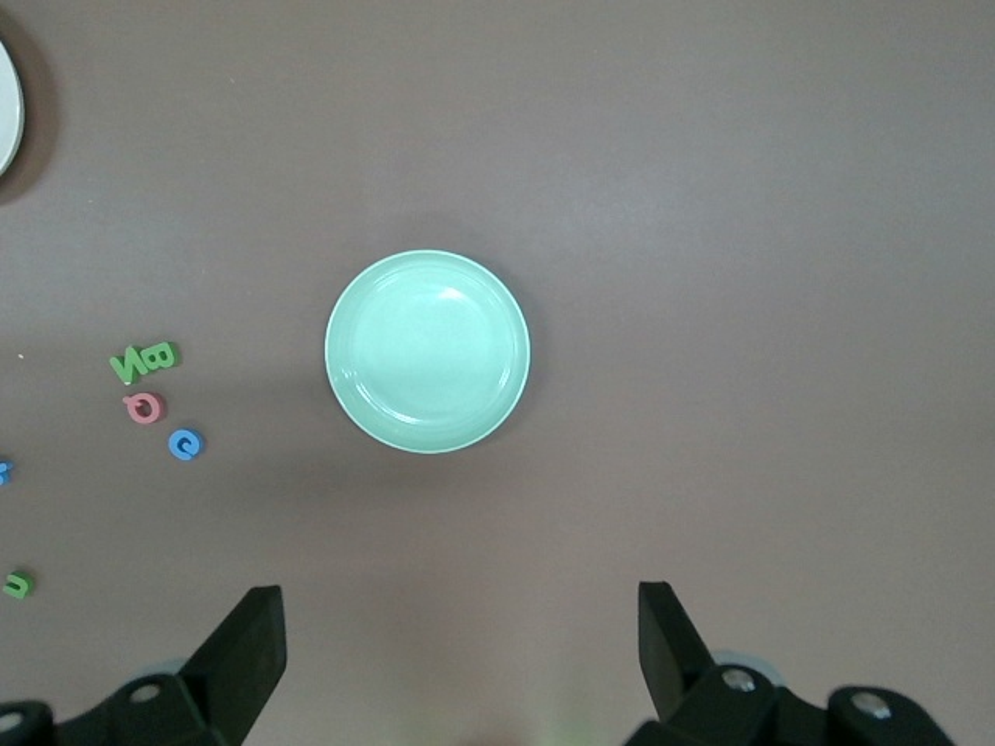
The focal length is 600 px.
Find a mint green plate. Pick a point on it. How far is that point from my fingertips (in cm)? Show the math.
Where the fingertips would meet: pixel (461, 594), depth ≈ 16.4 cm
Mint green plate: pixel (426, 341), depth ≈ 60.2 cm
Ahead = object depth - fingertip depth = 60.2 - 16.4 = 43.8 cm
Right of the fingertips ≈ -6.3 cm
Down from the fingertips ≈ -9.4 cm
Distance = √(ahead² + right² + down²) = √(43.8² + (-6.3)² + (-9.4)²) = 45.2 cm
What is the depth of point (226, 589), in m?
0.648
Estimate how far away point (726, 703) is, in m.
0.098
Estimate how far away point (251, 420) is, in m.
0.619
